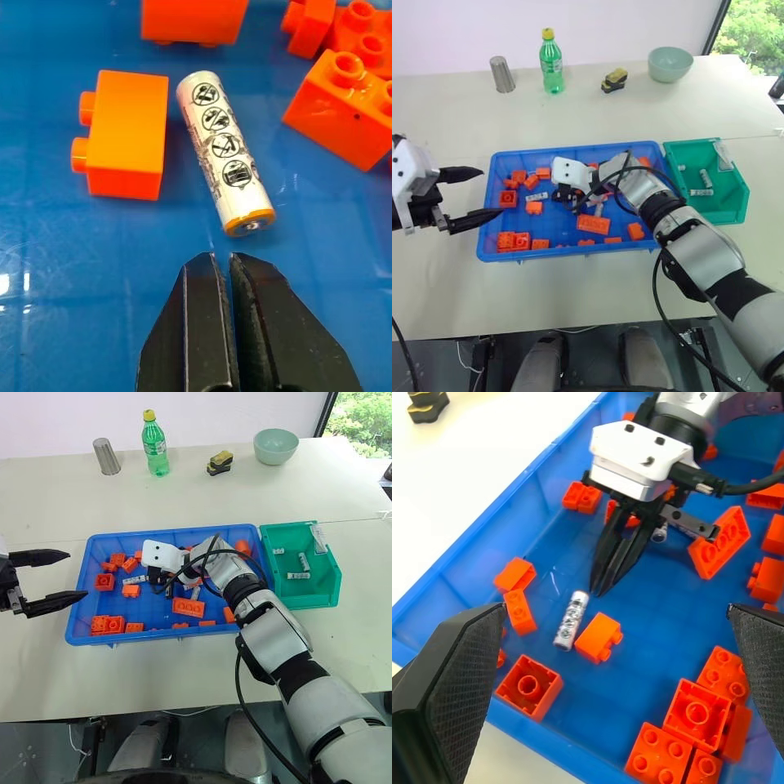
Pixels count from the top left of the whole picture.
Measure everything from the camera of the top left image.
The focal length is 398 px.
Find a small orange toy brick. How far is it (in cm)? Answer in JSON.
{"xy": [127, 147], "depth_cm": 11.0}
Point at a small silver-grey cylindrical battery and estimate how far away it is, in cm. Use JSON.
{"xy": [224, 152], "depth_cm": 11.8}
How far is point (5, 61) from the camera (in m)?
0.139
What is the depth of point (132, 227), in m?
0.119
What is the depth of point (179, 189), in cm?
12.5
